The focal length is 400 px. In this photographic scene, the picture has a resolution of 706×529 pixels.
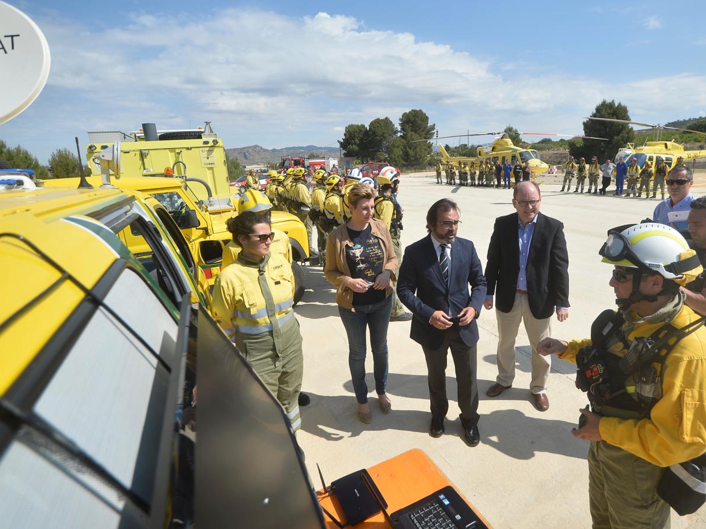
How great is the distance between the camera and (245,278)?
2614 millimetres

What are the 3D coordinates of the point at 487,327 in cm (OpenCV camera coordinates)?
(177, 82, 521)

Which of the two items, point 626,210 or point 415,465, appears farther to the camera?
point 626,210

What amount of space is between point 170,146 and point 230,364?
8.54 m

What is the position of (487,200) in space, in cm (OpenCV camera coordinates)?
(628, -301, 1849)

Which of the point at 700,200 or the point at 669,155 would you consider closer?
the point at 700,200

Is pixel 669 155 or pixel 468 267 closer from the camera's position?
pixel 468 267

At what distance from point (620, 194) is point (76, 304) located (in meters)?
21.9

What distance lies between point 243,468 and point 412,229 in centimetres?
1112

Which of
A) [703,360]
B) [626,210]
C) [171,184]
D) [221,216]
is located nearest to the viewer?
[703,360]

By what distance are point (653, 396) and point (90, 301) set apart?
1.99 m

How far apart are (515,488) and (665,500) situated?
3.98 ft

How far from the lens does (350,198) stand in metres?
3.17

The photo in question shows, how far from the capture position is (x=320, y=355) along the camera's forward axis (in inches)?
189

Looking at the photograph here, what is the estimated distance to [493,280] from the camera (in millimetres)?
3557

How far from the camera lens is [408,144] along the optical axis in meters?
58.8

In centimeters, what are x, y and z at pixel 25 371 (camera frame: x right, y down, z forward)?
(-52, 17, 66)

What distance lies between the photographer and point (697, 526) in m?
2.34

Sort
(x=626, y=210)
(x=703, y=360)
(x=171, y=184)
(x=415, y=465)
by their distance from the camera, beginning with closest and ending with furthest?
1. (x=703, y=360)
2. (x=415, y=465)
3. (x=171, y=184)
4. (x=626, y=210)

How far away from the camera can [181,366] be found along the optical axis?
1.21 m

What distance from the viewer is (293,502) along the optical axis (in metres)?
1.18

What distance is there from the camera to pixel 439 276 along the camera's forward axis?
2.91 m

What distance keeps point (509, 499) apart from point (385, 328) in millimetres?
1499
